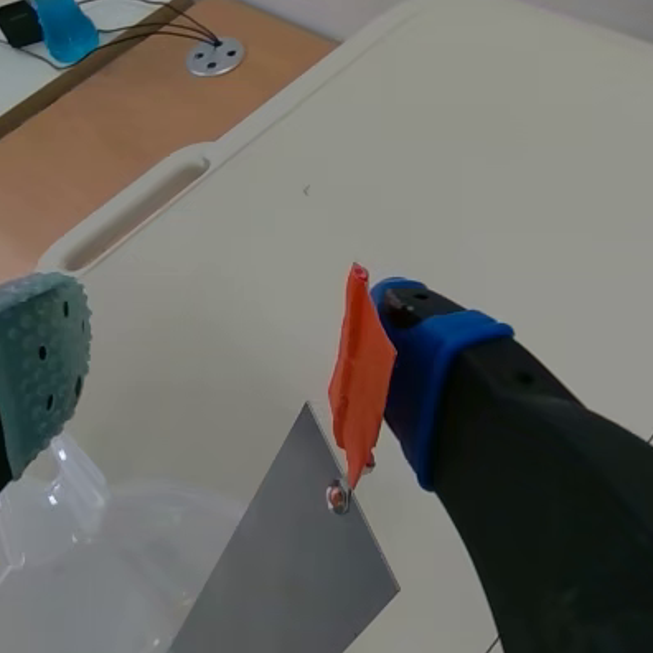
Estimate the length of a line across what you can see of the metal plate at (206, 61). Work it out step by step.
Actual span ≈ 7.3 cm
Edges: (187, 65), (242, 49)
Span in pixels = √((242 − 187)² + (65 − 49)²) = 57 px
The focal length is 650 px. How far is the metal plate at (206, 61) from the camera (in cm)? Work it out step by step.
Distance = focal length × actual span / span in pixels = 650 × 7.3 / 57 = 83.2 cm
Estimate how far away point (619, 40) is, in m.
0.384
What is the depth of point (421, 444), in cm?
11.2
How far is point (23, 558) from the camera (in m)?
0.269
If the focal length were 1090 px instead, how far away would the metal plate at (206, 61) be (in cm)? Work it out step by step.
Distance = focal length × actual span / span in pixels = 1090 × 7.3 / 57 = 139.6 cm
